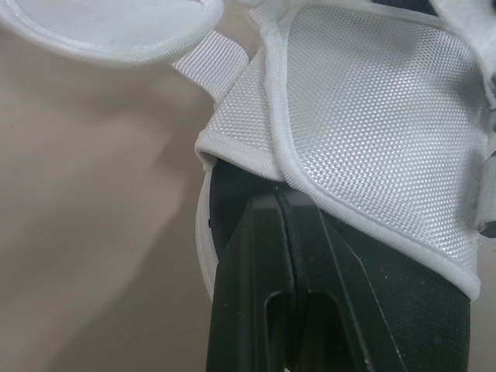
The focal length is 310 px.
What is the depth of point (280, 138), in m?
0.094
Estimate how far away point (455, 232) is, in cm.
9.8
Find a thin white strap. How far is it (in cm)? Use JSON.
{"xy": [214, 65], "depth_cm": 10.8}
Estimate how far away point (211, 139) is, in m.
0.096
